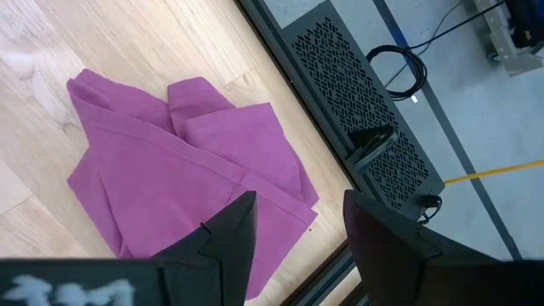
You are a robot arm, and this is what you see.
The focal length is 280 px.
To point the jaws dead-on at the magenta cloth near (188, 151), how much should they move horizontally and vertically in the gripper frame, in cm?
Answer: 8.3 cm to the left, 2.3 cm down
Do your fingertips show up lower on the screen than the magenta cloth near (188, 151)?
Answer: yes
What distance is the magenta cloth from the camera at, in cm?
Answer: 23.3 cm
